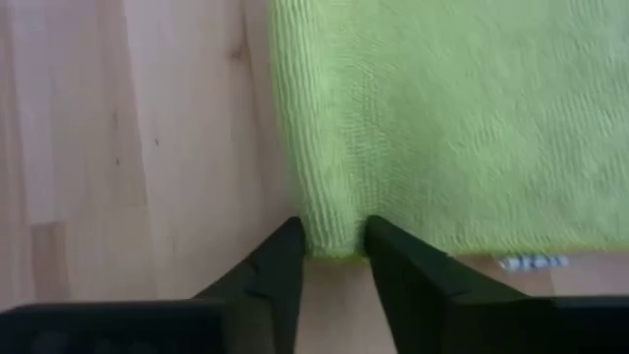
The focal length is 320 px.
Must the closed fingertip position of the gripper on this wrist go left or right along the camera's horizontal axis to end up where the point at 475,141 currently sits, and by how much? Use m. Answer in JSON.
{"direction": "right", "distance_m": 0.045}

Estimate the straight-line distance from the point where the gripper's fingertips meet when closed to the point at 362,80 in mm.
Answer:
52

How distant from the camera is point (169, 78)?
111 mm

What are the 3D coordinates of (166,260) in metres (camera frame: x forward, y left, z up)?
(0.107, 0.049, -0.029)

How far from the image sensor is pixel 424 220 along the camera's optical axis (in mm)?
106

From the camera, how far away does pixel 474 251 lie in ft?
0.343

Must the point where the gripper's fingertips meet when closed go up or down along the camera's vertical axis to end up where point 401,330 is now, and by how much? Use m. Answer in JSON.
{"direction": "down", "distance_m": 0.021}

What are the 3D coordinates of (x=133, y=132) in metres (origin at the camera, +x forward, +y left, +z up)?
(0.110, 0.062, 0.015)

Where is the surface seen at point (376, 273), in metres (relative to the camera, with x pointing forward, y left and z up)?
(0.096, -0.019, -0.030)

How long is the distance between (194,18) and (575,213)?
147 mm

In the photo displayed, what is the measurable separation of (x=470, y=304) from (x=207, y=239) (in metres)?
0.082

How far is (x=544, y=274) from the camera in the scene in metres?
0.106

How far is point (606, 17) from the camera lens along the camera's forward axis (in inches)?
4.32

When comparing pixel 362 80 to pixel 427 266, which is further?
pixel 362 80

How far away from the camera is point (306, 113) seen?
105mm

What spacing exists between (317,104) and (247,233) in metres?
0.049

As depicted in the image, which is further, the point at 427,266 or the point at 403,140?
the point at 403,140

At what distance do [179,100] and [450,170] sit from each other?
0.096 meters

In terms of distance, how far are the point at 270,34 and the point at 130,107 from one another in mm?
55

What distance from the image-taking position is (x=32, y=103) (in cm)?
11.2

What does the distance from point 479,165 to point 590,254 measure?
4.7 cm

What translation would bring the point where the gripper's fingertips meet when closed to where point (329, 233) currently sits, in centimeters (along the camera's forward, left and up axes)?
(-0.9, 0.5, 0.0)

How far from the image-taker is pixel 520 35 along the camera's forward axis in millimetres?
111

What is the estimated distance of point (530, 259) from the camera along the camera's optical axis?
0.106m
